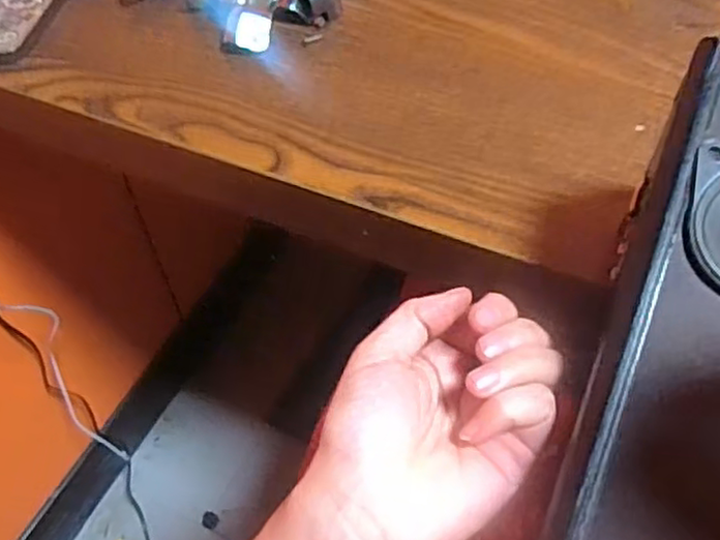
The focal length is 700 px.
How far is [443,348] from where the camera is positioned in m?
0.278

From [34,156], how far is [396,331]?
23.30 inches

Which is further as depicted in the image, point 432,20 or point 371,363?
point 432,20

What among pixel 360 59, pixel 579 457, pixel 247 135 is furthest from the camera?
pixel 360 59

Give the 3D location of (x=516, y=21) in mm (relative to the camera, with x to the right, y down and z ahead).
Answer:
(95, -150, 448)

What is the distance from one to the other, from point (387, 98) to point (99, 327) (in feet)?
1.988

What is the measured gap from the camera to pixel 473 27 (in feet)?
1.467

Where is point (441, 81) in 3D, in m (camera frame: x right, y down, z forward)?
(0.046, -0.107, 0.416)

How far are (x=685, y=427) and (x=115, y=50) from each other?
38.5 centimetres

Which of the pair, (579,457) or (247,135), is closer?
(579,457)

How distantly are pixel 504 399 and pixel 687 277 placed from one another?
7.2 cm

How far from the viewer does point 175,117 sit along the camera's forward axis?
404 millimetres

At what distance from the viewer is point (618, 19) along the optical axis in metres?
0.445

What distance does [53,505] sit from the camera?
2.975 feet

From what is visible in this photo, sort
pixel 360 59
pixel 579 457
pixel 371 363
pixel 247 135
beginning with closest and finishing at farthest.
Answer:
pixel 579 457 < pixel 371 363 < pixel 247 135 < pixel 360 59

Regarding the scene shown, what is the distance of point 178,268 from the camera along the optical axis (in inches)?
41.27

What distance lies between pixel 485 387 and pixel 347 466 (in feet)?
0.178

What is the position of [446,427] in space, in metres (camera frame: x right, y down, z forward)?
(0.032, 0.059, 0.255)

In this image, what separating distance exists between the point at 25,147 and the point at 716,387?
2.224 ft

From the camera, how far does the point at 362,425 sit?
233 millimetres

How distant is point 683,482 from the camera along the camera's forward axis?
0.708 feet

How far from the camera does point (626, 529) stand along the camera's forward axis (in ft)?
0.702

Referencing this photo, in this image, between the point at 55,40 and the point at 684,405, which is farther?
the point at 55,40
